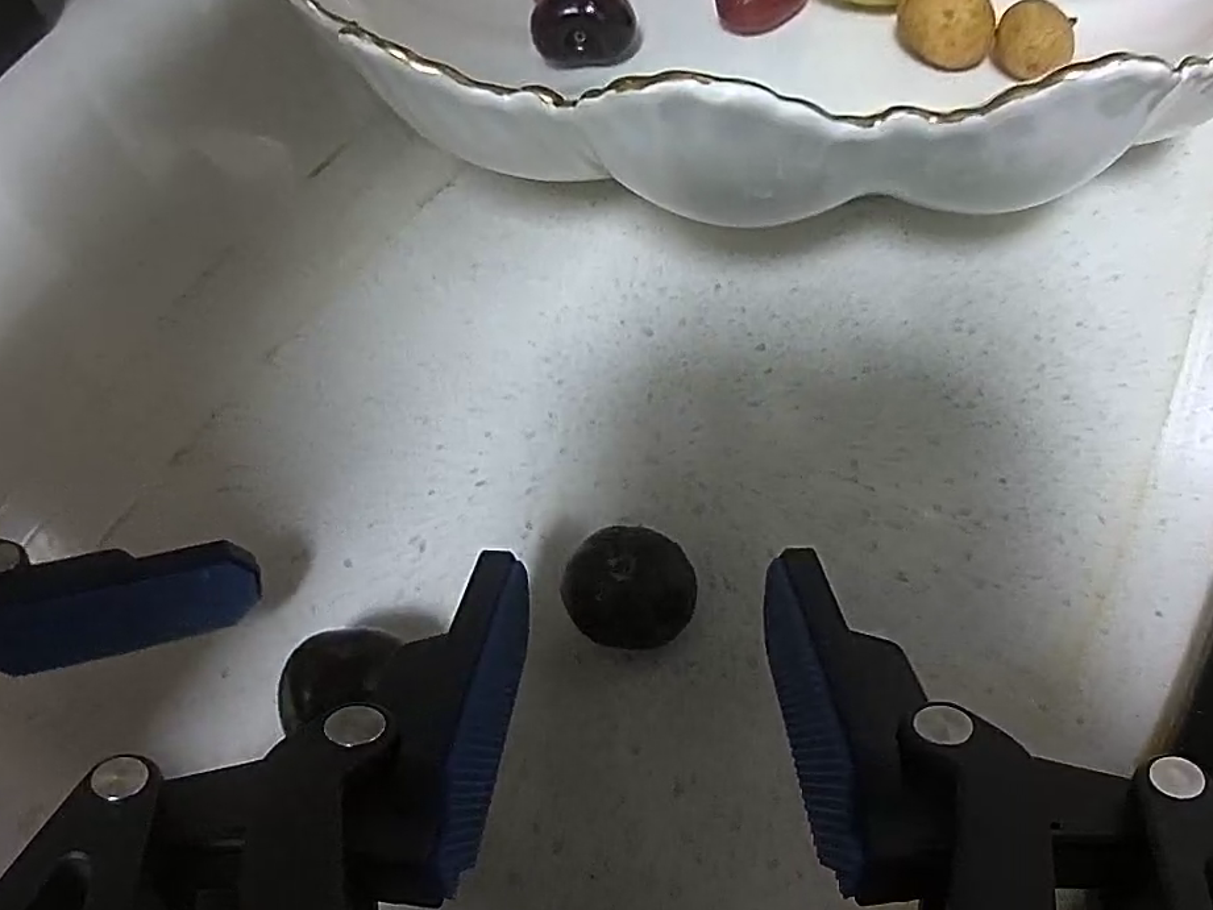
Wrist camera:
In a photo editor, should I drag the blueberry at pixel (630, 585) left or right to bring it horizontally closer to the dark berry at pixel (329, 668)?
left

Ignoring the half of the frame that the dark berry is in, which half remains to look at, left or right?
right

